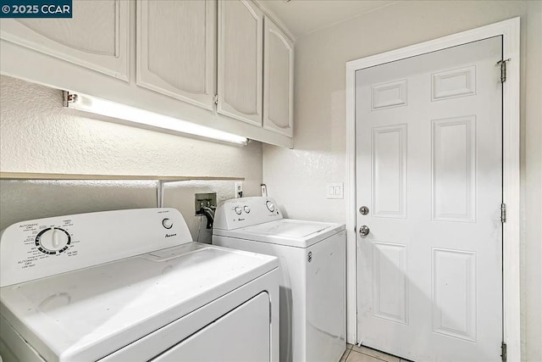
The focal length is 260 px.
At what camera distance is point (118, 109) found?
121cm

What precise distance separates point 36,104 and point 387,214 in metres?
2.07

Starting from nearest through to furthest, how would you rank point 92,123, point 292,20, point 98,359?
1. point 98,359
2. point 92,123
3. point 292,20

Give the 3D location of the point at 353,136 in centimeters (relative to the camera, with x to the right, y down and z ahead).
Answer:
(64, -35, 201)

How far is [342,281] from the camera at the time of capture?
192 cm

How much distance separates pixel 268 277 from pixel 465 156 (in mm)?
1469

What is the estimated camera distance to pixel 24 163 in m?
1.02

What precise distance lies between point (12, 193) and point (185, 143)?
87 cm

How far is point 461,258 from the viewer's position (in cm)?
165

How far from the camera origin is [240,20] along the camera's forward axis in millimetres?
1591

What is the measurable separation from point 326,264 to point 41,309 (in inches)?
53.5

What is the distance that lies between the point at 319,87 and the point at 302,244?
1.39 m

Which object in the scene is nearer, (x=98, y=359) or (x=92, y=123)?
(x=98, y=359)

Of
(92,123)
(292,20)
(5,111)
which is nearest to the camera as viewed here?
(5,111)

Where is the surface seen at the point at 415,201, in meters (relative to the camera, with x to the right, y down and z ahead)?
(1.00, 0.14, 1.79)

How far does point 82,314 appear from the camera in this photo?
2.23 feet

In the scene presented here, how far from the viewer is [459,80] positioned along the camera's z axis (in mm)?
1660

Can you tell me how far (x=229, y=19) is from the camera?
149cm

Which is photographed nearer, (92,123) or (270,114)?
(92,123)

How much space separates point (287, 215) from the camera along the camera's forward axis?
2305 millimetres

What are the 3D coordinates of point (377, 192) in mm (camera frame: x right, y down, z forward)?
(791, 88, 1927)

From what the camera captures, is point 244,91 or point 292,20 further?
point 292,20

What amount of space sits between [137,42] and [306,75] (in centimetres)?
151
